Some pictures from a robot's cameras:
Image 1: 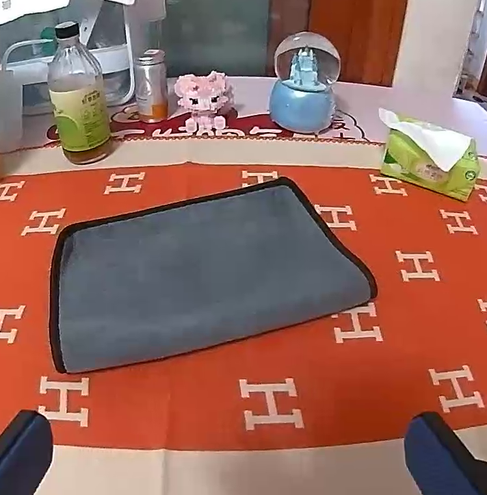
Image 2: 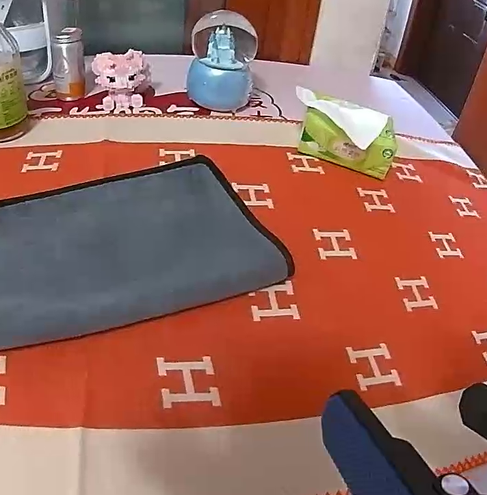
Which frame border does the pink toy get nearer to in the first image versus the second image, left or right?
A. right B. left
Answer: A. right
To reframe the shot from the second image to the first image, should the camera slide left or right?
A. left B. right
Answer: A. left
